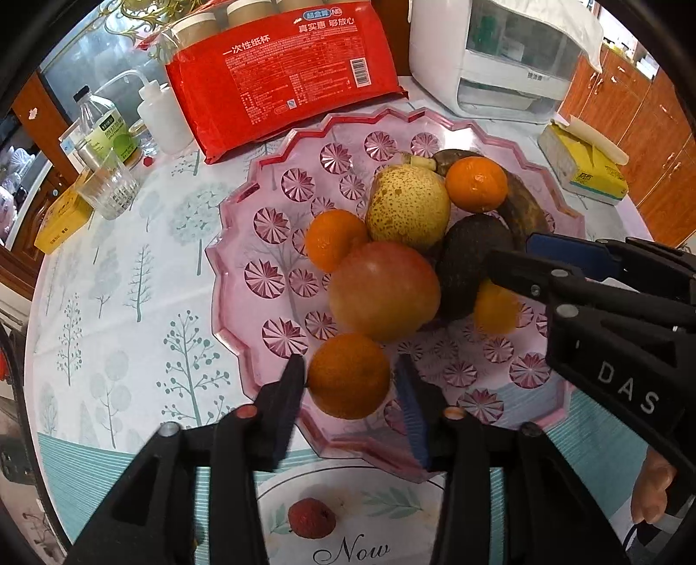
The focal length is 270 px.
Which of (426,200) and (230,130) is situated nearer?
(426,200)

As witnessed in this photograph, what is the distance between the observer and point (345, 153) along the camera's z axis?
21.2 centimetres

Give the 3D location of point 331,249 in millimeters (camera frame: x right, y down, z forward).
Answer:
(-10, -30, 173)

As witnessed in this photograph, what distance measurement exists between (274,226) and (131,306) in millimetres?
189

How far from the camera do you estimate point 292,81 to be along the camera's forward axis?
0.232 meters

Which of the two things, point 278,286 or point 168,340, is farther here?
point 168,340

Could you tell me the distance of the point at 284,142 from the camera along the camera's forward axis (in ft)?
0.614

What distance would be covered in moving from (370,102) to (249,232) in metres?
0.297

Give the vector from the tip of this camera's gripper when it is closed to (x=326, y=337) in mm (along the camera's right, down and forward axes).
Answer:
(-12, -7, 40)

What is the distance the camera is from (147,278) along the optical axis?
8.97 inches

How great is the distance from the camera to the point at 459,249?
163 millimetres

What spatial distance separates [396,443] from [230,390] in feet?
0.443

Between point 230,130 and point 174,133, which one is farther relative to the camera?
point 174,133

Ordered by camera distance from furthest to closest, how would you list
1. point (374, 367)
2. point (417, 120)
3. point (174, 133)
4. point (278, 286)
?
point (174, 133) → point (417, 120) → point (278, 286) → point (374, 367)

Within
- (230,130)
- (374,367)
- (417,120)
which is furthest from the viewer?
(230,130)

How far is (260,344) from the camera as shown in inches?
5.40

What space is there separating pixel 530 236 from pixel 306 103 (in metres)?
0.283

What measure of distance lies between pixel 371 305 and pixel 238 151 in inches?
11.32

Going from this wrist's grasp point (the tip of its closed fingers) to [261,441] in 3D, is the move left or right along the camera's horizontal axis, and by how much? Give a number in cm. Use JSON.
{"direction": "left", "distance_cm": 2.6}

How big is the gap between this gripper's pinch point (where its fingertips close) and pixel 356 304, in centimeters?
3.2

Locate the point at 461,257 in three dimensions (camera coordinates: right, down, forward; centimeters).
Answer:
(7.5, -2.4, 16.2)

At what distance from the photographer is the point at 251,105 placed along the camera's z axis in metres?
0.233

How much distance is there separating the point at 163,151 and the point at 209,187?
0.548 ft

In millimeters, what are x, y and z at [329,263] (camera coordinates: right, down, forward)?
(-11, -21, 176)

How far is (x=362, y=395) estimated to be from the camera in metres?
0.102

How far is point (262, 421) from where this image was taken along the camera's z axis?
0.077 meters

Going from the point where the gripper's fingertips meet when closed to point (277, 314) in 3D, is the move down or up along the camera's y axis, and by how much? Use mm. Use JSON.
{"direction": "up", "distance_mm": 23}
